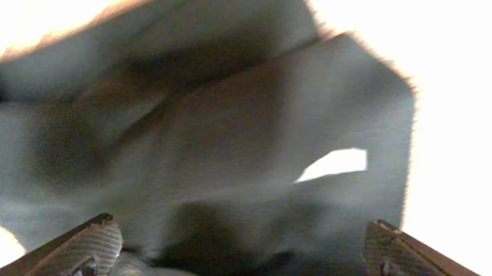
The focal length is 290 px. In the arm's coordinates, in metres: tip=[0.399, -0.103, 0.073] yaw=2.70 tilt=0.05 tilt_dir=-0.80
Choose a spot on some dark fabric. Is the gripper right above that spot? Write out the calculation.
Dark fabric: pixel (158, 123)
Where the gripper would land: (246, 141)
Error right in the picture ≈ -0.050 m
Error up in the picture ≈ 0.006 m
Picture right, in the arm's axes = (cos(yaw), sin(yaw)) = (cos(2.70), sin(2.70)) = (-0.904, 0.427)
Picture up, in the arm's axes = (-sin(yaw), cos(yaw)) = (-0.427, -0.904)
Move = error right × picture right + error up × picture up = -0.050 × (-0.904, 0.427) + 0.006 × (-0.427, -0.904) = (0.043, -0.027) m
Target = tip + move = (0.399, -0.103) + (0.043, -0.027) = (0.442, -0.130) m
Length of the move = √(0.043² + (-0.027)²) = 0.051 m
Lined up (within 0.02 m)? 0.051 ≥ 0.02, so no
